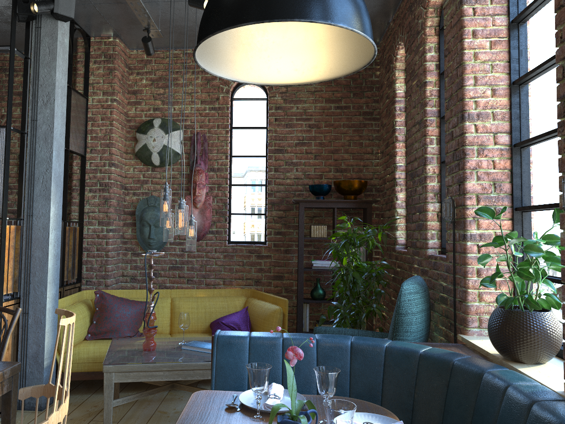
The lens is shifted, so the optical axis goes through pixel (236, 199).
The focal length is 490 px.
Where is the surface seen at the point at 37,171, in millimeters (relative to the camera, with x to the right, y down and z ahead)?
(-1525, -215, 3734)

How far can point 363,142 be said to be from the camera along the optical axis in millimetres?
5027

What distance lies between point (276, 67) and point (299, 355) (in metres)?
0.95

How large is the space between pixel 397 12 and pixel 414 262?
2.19m

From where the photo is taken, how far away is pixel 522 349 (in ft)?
6.59

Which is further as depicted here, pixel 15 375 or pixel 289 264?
pixel 289 264

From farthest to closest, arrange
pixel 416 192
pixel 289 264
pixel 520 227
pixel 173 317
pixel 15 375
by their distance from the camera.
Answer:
pixel 289 264, pixel 173 317, pixel 416 192, pixel 520 227, pixel 15 375

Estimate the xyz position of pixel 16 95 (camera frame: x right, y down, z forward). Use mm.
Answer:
(-2451, -1159, 5410)

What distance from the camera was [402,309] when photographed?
2.65 metres

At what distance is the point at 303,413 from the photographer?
4.74 ft

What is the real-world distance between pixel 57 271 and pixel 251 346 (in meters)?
2.02

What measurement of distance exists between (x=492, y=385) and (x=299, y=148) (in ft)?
11.4

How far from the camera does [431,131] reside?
339cm

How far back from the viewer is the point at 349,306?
3.64 meters

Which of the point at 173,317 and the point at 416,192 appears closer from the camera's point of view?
the point at 416,192

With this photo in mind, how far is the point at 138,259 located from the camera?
5159 millimetres

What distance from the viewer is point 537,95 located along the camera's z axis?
245cm

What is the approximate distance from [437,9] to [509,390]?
2624mm

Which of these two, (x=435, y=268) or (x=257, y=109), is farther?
(x=257, y=109)

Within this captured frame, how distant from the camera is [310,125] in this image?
508cm

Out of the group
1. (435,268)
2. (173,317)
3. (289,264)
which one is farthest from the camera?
(289,264)

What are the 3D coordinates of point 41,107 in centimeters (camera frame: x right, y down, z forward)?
(-151, -71, 377)

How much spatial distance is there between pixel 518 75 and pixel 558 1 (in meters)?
0.96
